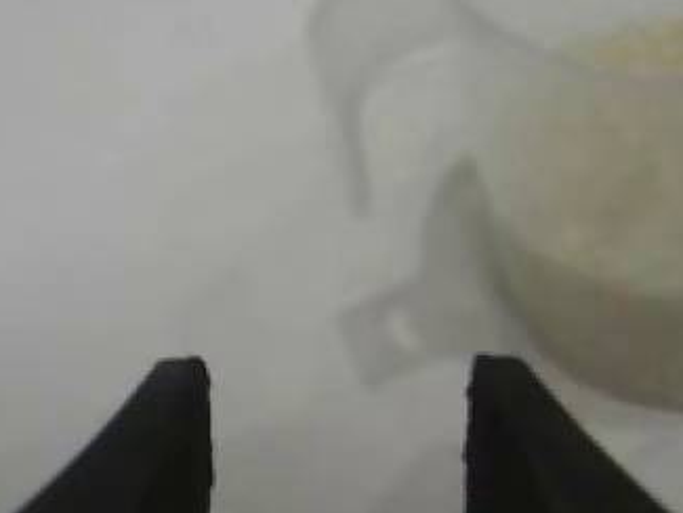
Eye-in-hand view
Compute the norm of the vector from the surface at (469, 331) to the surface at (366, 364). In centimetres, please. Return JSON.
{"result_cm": 2.0}

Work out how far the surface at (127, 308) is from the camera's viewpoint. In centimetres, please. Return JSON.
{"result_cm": 22.6}

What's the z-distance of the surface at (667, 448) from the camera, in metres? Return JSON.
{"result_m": 0.185}

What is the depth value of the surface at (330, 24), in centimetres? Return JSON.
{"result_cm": 27.2}

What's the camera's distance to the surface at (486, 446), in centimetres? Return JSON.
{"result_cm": 11.6}

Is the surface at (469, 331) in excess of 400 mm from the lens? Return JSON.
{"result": false}

